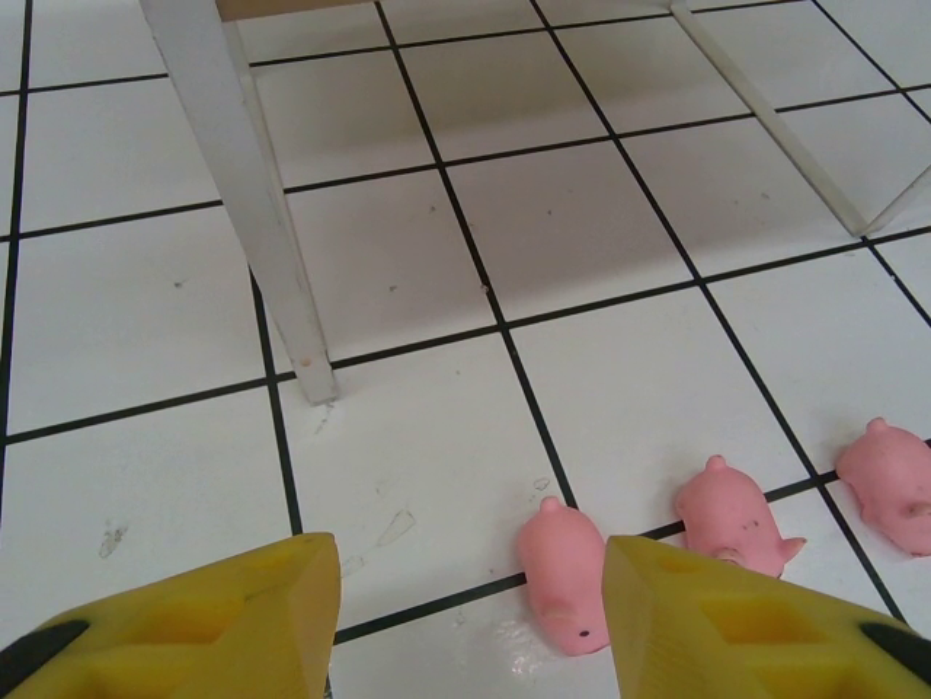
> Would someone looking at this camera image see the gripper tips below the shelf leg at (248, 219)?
Yes.
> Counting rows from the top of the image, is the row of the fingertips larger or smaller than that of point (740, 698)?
The row number is smaller for the fingertips.
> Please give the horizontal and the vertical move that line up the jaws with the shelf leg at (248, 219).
Depth aside, aligning with the shelf leg at (248, 219) needs a move of 5.3 cm to the left and 4.0 cm up.
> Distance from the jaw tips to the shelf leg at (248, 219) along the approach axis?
Counting only the direction the gripper points, the shelf leg at (248, 219) is ahead of the jaw tips by 6.9 cm.
